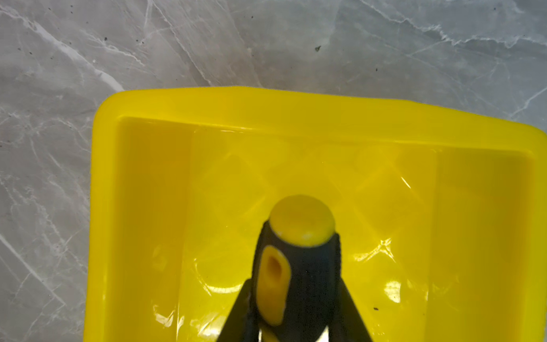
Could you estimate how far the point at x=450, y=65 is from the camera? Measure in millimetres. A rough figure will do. 158mm
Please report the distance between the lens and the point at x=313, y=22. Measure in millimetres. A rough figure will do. 165mm
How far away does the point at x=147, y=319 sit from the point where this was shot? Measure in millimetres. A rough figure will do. 150mm
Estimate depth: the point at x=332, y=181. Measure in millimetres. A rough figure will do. 171mm
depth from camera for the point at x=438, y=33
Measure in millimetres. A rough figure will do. 157mm
